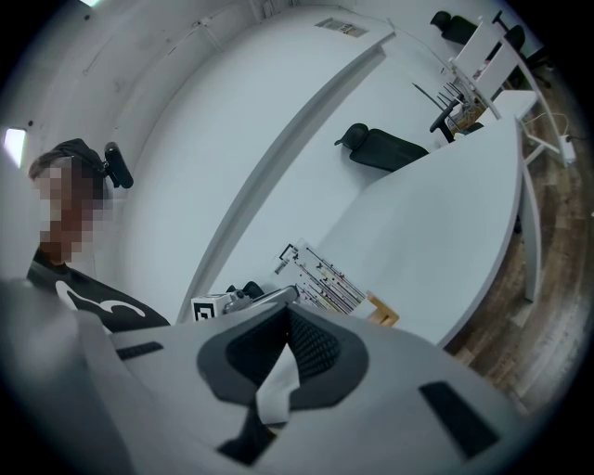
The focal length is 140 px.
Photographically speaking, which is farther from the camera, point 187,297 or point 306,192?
point 187,297

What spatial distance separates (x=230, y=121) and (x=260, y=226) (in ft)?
2.881

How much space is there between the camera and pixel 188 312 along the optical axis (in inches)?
49.26

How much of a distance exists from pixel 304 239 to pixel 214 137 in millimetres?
1079

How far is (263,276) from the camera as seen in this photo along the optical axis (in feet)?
3.707

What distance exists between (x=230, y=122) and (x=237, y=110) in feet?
0.376

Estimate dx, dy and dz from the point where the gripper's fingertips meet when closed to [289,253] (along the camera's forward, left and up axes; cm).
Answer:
(96.6, 3.9, -8.0)

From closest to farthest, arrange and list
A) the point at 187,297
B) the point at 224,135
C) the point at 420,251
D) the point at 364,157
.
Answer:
the point at 420,251, the point at 364,157, the point at 224,135, the point at 187,297

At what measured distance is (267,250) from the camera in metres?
1.092

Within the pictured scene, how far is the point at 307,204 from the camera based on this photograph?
1011mm

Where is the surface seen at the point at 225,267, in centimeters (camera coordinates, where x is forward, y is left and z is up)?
(115.9, 62.2, -27.8)

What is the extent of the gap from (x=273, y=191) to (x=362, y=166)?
0.696 meters

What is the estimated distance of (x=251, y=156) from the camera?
2.868 feet

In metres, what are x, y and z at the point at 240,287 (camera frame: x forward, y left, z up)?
(1.167, 0.483, -0.452)

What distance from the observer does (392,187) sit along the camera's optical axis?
515mm

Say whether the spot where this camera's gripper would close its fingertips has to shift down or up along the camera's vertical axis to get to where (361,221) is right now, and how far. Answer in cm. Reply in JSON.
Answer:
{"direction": "up", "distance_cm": 12.3}

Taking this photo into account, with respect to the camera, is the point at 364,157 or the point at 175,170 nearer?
the point at 364,157

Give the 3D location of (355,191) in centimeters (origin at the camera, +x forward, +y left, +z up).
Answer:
(95.9, -44.0, 33.0)

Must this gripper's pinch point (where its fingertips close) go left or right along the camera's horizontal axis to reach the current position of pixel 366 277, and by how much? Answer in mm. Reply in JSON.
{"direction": "right", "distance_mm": 195}

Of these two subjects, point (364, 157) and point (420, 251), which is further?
point (364, 157)

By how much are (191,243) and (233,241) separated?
364 millimetres

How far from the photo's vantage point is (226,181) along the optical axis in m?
0.920

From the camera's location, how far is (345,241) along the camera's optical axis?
24.33 inches

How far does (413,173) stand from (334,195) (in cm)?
60.2

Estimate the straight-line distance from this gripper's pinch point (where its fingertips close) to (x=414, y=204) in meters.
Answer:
0.429

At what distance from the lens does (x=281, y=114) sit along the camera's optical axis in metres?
0.800

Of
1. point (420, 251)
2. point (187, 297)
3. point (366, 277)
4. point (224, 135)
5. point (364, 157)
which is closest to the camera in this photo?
point (420, 251)
